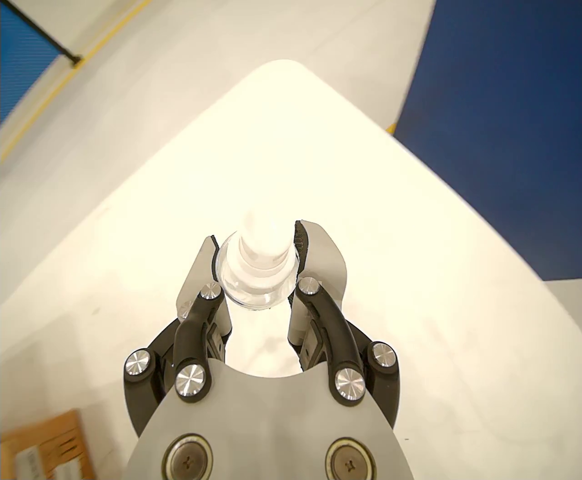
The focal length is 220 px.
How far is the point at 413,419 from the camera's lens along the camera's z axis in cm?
18.2

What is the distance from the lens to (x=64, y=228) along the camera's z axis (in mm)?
1317

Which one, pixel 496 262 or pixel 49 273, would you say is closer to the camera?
pixel 496 262

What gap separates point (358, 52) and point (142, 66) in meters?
1.451

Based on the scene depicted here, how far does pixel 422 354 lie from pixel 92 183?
178.9 centimetres

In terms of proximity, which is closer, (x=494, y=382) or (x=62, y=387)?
(x=494, y=382)

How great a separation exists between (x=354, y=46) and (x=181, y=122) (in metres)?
1.023

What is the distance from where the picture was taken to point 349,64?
1.030m

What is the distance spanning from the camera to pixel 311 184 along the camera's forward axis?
0.840 ft

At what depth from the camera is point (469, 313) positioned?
0.188 m

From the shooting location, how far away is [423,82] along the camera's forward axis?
47.8 centimetres

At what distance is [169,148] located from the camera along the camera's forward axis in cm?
32.1

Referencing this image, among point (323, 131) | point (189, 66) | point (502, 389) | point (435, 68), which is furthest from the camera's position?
point (189, 66)

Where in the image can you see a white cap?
[265, 243]

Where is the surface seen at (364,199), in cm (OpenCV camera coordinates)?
(9.0, -4.0, 23.6)

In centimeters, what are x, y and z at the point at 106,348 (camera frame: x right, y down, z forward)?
(-23.4, 14.9, 28.3)

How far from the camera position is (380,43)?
1014 mm

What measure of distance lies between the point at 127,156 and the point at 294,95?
1413mm
